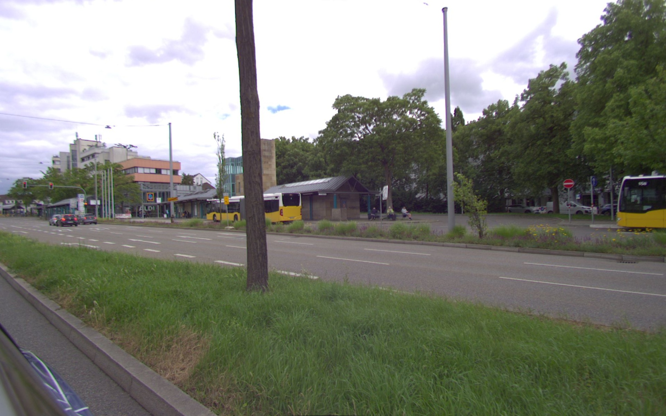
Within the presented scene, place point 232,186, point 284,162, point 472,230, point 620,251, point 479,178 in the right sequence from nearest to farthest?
point 620,251 → point 472,230 → point 479,178 → point 232,186 → point 284,162

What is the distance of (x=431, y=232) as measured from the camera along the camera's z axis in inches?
668

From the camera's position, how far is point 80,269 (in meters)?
6.97

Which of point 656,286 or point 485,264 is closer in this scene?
point 656,286

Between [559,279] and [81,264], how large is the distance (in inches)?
417

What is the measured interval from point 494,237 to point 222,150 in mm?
24376

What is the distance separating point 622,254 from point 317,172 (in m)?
59.0

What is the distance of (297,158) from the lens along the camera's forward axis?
70365 millimetres

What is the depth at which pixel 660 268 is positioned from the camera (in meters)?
8.97

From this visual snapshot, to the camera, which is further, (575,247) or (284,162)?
(284,162)

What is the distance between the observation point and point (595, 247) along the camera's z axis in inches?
462

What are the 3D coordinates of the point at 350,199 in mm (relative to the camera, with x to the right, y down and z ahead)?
(2653, -860, 40298)

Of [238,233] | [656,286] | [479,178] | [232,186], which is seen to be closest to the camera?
[656,286]

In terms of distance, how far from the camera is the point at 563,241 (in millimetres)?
12611

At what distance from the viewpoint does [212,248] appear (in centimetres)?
1564

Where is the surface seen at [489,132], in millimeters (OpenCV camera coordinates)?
(21174, -9478, 45289)

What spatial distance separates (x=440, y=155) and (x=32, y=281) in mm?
30586

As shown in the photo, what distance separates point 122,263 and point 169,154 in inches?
1292

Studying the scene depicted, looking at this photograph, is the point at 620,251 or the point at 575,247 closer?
the point at 620,251

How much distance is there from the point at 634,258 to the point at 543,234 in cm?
294

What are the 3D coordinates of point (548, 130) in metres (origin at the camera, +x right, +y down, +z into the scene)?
(22.71, -7.60, 35.65)

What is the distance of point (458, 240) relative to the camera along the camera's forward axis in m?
15.1

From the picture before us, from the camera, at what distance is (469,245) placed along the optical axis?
14339 millimetres
